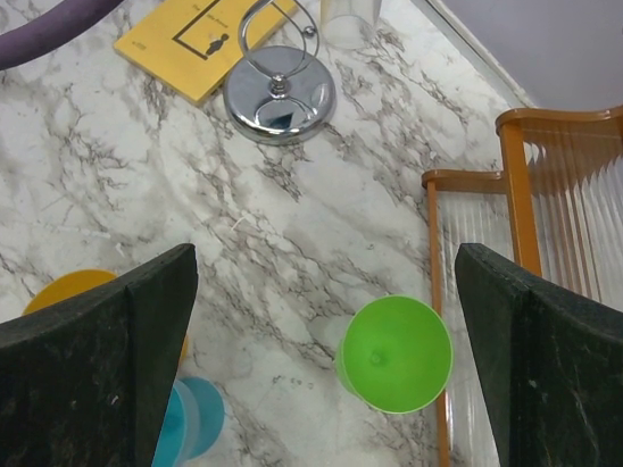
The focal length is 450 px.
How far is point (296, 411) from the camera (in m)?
0.46
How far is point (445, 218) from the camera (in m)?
0.55
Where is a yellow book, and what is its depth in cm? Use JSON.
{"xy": [184, 43], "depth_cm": 60.3}
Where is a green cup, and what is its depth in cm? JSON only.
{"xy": [395, 356], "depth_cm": 36.2}
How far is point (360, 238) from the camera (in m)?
0.53
